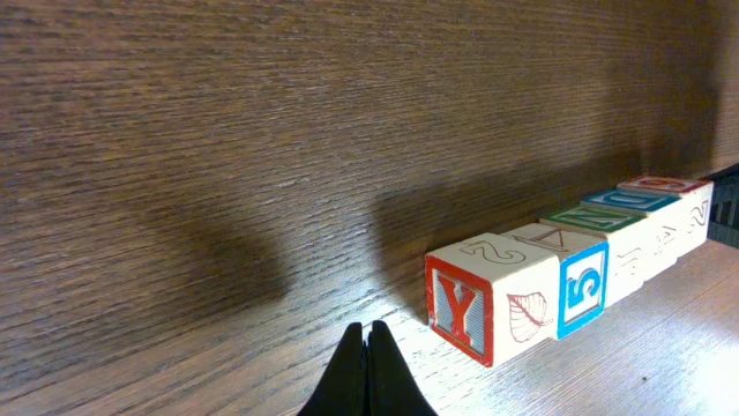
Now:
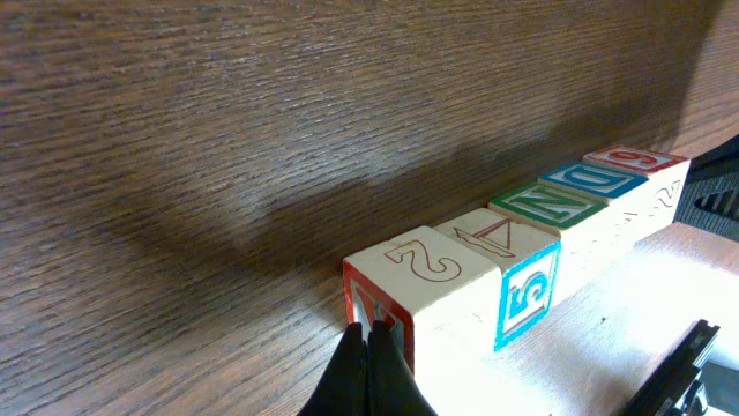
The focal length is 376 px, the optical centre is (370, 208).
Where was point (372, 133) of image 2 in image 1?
[409, 154]
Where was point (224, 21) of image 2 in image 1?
[304, 60]
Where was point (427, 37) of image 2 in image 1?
[453, 82]
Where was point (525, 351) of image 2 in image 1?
[560, 398]
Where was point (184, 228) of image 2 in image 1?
[259, 213]
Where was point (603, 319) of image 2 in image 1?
[644, 379]
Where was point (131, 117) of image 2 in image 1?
[234, 122]
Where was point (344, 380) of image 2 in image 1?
on the gripper
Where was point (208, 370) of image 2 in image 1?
[262, 348]
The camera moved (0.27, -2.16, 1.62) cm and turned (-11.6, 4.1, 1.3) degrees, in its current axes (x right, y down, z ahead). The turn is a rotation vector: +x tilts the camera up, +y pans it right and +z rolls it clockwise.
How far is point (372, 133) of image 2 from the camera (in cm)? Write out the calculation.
Same point in image 1: (409, 154)
Lens distortion: small
With the camera's turn undone = (409, 154) rotated by (11.6, -4.1, -1.3) degrees = (381, 73)
Disparity in y = 73 − 133 = -60 px
Pixels from centre = 73 − 208 = -135 px
Depth = (focal length × move down − pixels from centre × move ahead) ÷ disparity = (376 × (-2.16) − (-135) × 1.62) ÷ (-60) = (-812.16 − (-218.7)) ÷ (-60) = -593.46 ÷ (-60) = 9.9 cm
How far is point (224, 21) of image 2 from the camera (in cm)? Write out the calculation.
Same point in image 1: (304, 60)
Lens distortion: small
With the camera's turn undone = (304, 60) rotated by (11.6, -4.1, -1.3) degrees = (262, -38)
Disparity in y = -38 − 21 = -59 px
Pixels from centre = -38 − 208 = -246 px
Depth = (focal length × move down − pixels from centre × move ahead) ÷ disparity = (376 × (-2.16) − (-246) × 1.62) ÷ (-59) = (-812.16 − (-398.52)) ÷ (-59) = -413.64 ÷ (-59) = 7.0 cm
